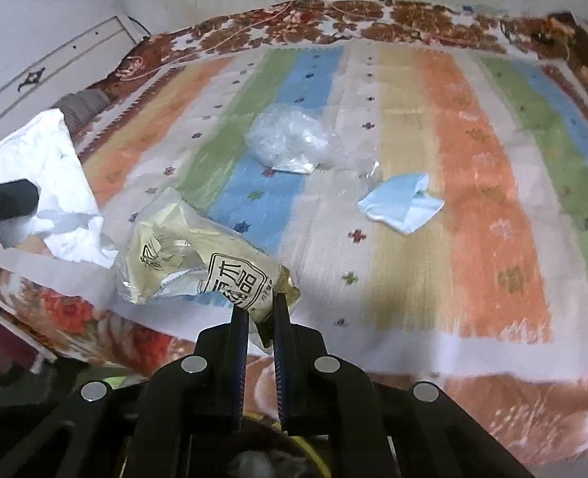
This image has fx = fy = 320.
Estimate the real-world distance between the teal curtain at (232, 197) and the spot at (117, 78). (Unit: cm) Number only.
no teal curtain in view

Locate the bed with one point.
(470, 219)

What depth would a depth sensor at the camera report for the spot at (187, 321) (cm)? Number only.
32.4

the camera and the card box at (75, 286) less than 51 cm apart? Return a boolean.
not in this picture

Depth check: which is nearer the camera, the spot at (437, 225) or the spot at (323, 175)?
spot at (437, 225)

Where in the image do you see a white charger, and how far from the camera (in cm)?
not in the image

